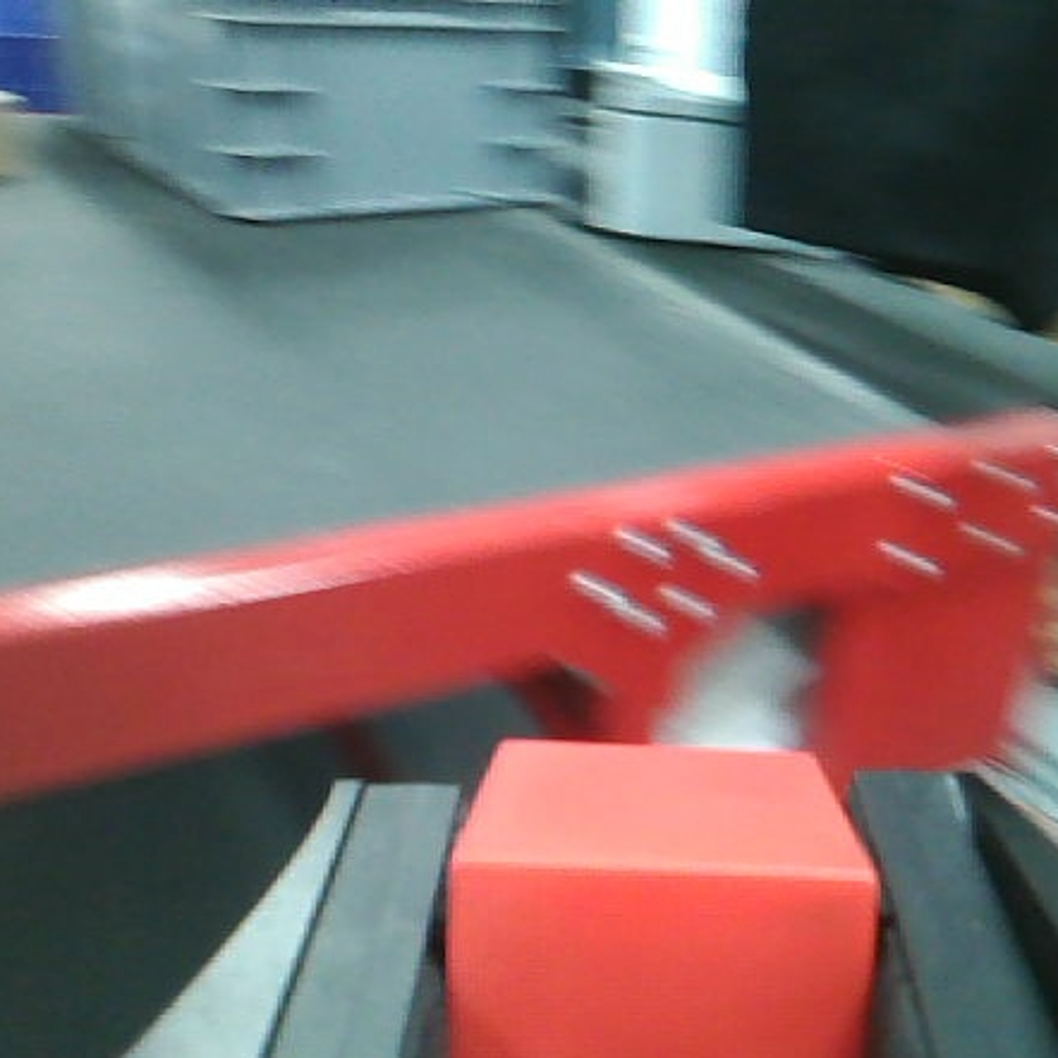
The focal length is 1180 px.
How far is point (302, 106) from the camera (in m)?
1.180
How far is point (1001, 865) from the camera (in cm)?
9.2
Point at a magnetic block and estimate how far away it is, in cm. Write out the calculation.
Location: (666, 908)
Endpoints: (448, 945), (874, 945)
Size in the image = 874 - 448 = 426 px
True size ~ 3.2 cm
Depth = focal length * true size / size in the image = 1180 * 3.2 / 426 = 8.9 cm
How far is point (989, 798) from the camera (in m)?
0.102
